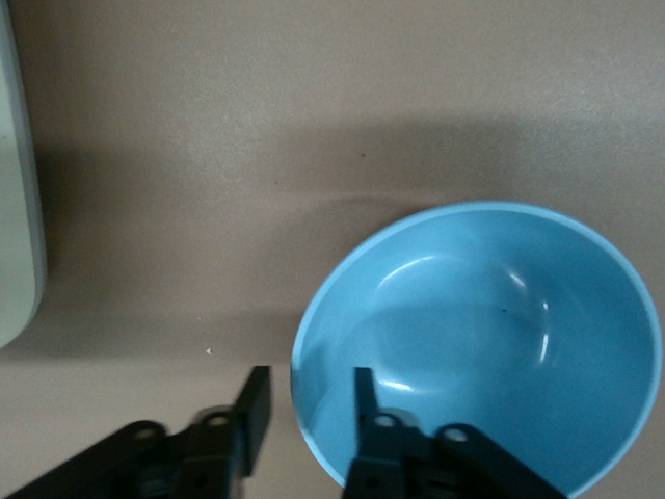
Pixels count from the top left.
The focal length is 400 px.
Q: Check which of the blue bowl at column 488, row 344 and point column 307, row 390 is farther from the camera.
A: the blue bowl at column 488, row 344
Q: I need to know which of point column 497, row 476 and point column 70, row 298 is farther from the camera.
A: point column 70, row 298
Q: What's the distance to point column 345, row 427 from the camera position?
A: 17.1 cm
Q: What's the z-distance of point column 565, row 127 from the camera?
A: 17.5 cm
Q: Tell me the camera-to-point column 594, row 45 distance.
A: 16.6 cm
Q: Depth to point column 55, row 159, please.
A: 17.8 cm
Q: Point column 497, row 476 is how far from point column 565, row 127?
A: 14.9 cm
